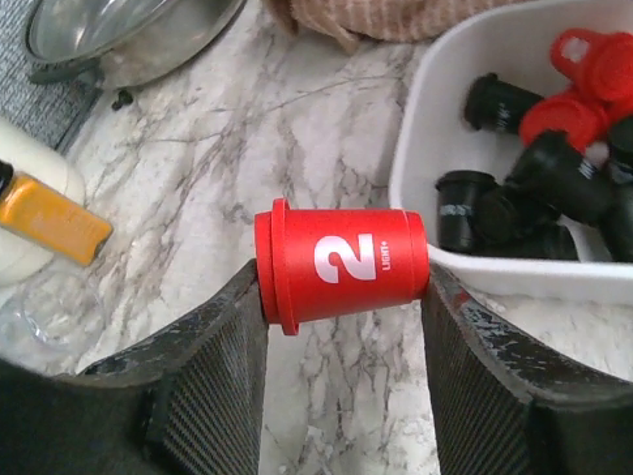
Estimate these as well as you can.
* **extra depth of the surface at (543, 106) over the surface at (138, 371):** 18.5cm
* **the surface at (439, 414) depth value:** 11.8cm
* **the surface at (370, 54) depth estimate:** 40.9cm
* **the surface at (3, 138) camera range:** 43.7cm
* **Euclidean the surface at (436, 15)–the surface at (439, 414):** 32.8cm
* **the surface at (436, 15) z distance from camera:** 36.5cm
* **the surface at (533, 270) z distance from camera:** 20.5cm
